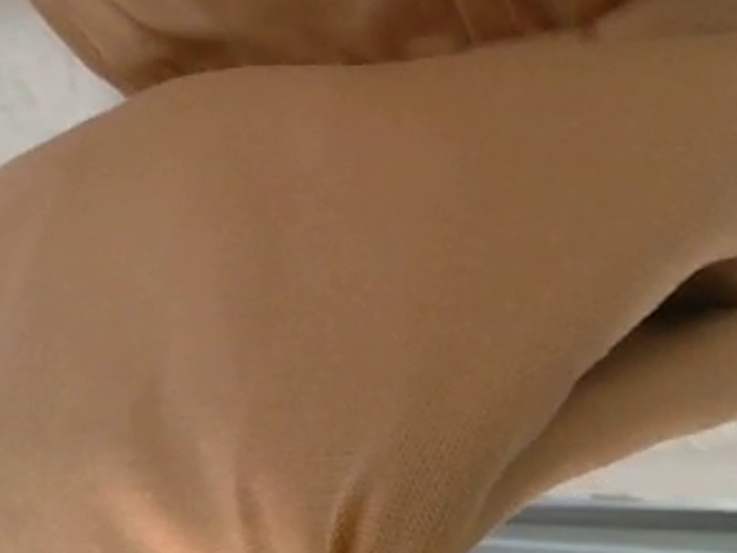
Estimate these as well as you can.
(1) From where this photo was taken, how far away is the point at [615, 486]? A rough figure will do.
Solution: That's 35 cm.
(2) Estimate the distance from the camera to the point at [101, 6]. A rough figure will do.
Solution: 26 cm from the camera.
(3) How far is it from the point at [594, 16] over to the point at [698, 478]? A rough figure will do.
Solution: About 18 cm, straight-line.
(4) Estimate depth: the point at [71, 476]. A rough figure will do.
Solution: It's about 15 cm away.
(5) Tell me: the point at [698, 478] or the point at [594, 16], which is nearer the camera?
Solution: The point at [594, 16] is closer to the camera.
(6) Along the viewing direction, how far away is the point at [91, 514]? A rough figure will do.
Solution: The depth is 15 cm.
